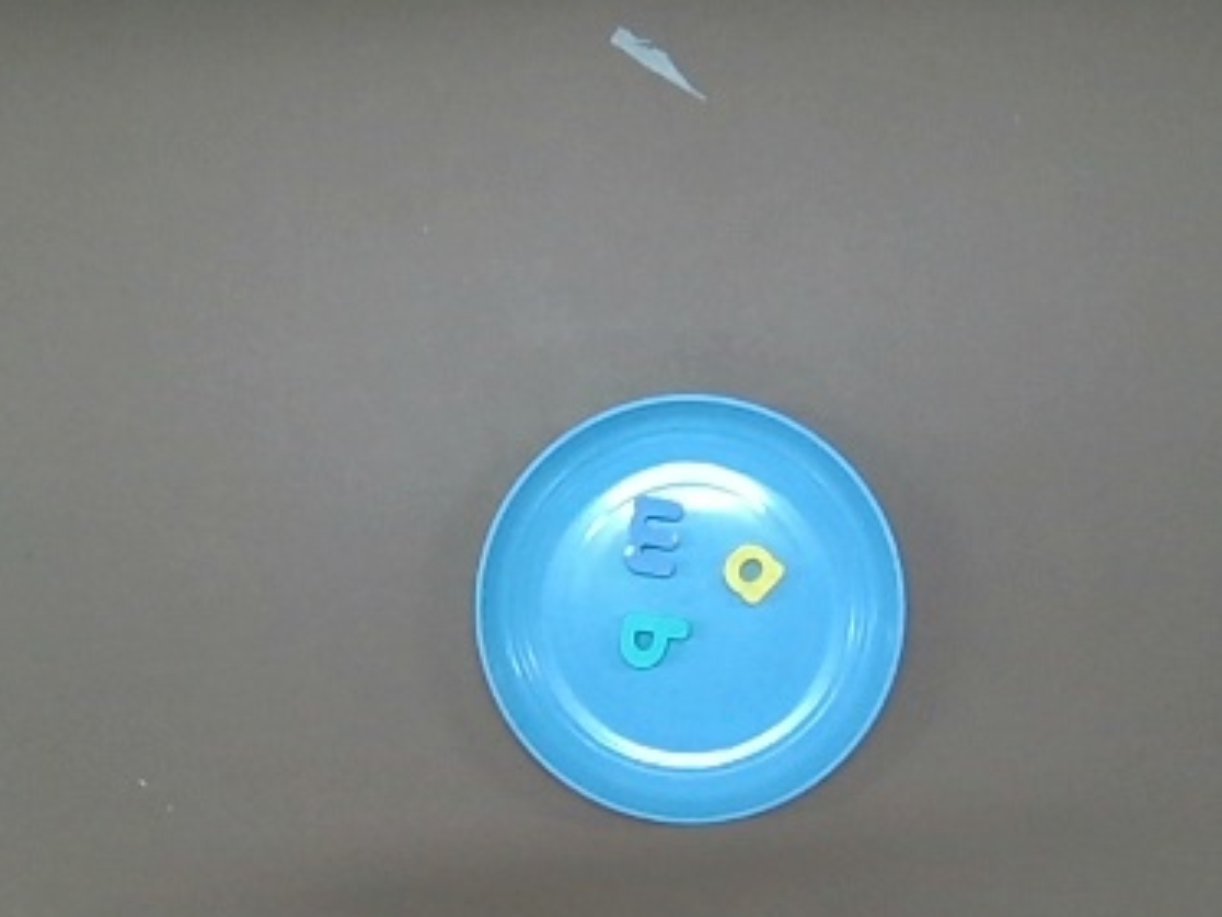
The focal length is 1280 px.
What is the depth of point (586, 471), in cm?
60.2
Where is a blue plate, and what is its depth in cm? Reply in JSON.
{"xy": [688, 593], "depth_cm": 60.4}
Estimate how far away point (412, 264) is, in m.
0.619
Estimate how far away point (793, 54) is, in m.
0.611
